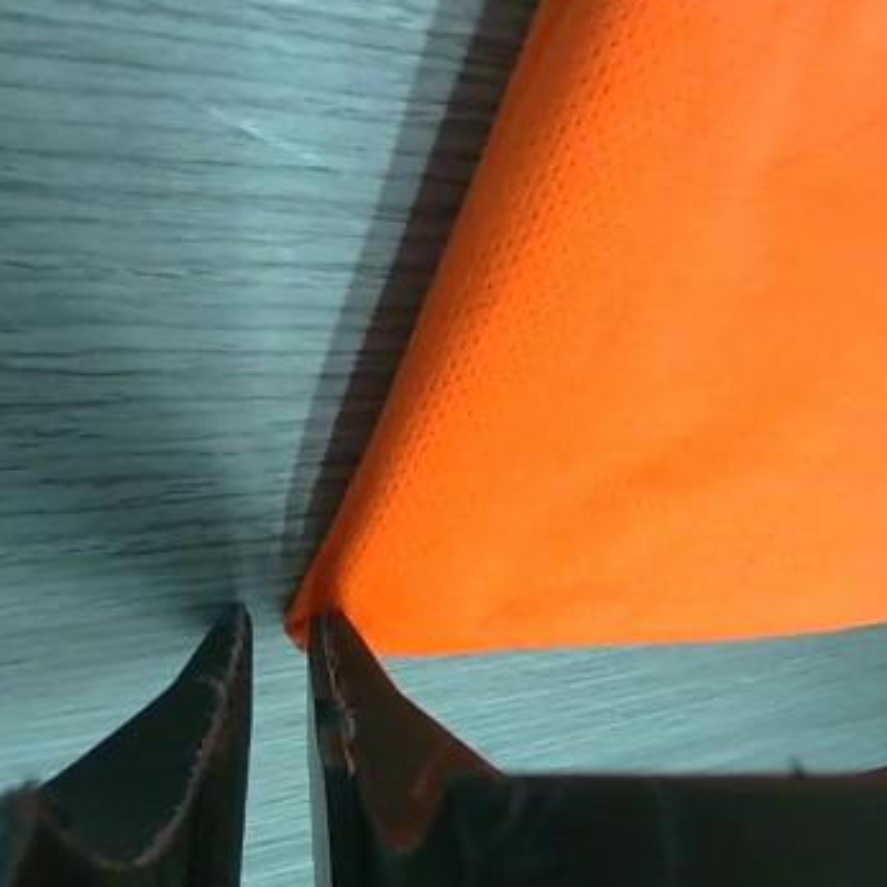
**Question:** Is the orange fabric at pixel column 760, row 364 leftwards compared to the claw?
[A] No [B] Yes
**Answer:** A

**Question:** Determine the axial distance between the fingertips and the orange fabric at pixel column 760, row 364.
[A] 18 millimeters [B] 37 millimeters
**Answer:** B

